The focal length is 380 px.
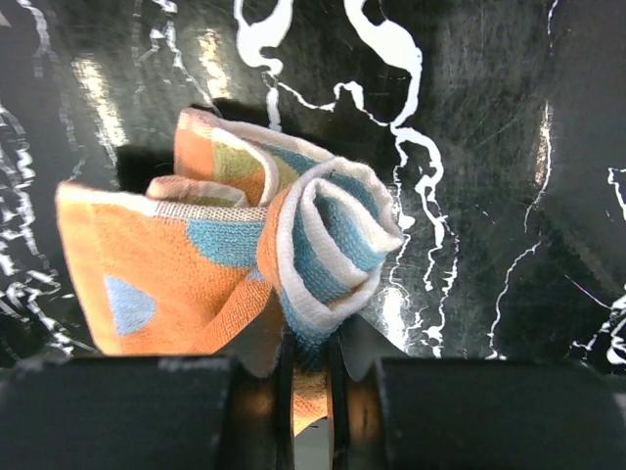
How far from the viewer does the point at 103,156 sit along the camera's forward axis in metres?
0.166

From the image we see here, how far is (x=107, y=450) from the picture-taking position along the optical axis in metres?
0.029

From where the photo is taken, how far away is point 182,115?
14.7 centimetres

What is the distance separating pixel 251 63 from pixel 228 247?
0.225 ft

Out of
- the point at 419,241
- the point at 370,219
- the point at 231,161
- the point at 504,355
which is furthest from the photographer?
the point at 504,355

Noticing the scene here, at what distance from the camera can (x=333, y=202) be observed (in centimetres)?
11.1

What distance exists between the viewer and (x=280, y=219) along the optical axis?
104 mm

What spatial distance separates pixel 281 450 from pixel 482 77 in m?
0.132

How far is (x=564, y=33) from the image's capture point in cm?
12.4

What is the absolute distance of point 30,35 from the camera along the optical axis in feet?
0.466

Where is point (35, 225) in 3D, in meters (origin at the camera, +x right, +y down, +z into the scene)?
(-0.141, -0.007, 0.191)

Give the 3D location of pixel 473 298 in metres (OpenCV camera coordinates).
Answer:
(0.076, 0.029, 0.186)

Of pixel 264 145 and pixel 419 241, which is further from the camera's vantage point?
pixel 419 241

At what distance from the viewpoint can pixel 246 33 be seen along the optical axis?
0.134 meters

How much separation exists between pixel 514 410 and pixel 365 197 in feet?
0.305

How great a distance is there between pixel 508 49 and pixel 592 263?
10.3 centimetres

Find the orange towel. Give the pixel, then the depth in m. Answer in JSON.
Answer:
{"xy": [186, 259], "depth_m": 0.153}

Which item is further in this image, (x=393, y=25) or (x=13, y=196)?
(x=13, y=196)
